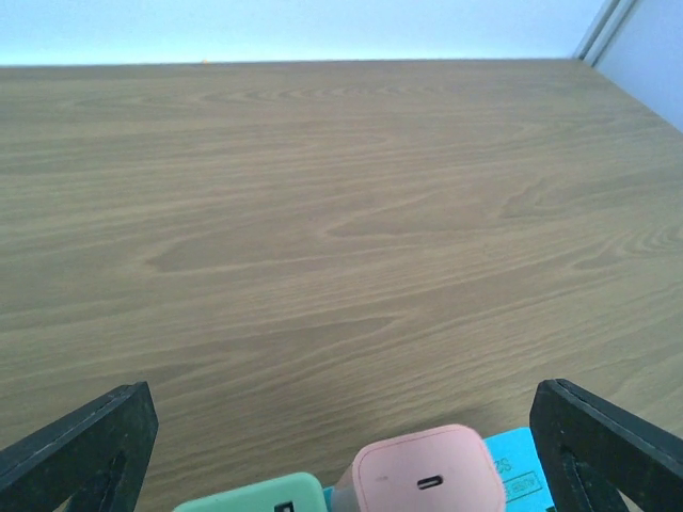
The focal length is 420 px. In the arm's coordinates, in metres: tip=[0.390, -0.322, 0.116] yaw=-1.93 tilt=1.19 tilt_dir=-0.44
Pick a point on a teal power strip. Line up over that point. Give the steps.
Teal power strip: at (513, 448)
Going straight down, the gripper lands at: (294, 509)
Offset right in the picture ≈ 0.086 m
Offset up in the picture ≈ 0.018 m
Picture right, in the arm's axes = (cos(yaw), sin(yaw)) = (cos(-1.93), sin(-1.93)) = (-0.352, -0.936)
Picture up, in the arm's axes = (-sin(yaw), cos(yaw)) = (0.936, -0.352)
Move = offset right * picture right + offset up * picture up = 0.086 * (-0.352, -0.936) + 0.018 * (0.936, -0.352) = (-0.013, -0.087) m
Target = tip + move = (0.390, -0.322) + (-0.013, -0.087) = (0.377, -0.409) m
Distance to move = sqrt((-0.013)^2 + (-0.087)^2) = 0.088 m
Lined up to begin with (within 0.02 m)? 0.088 >= 0.02, so no
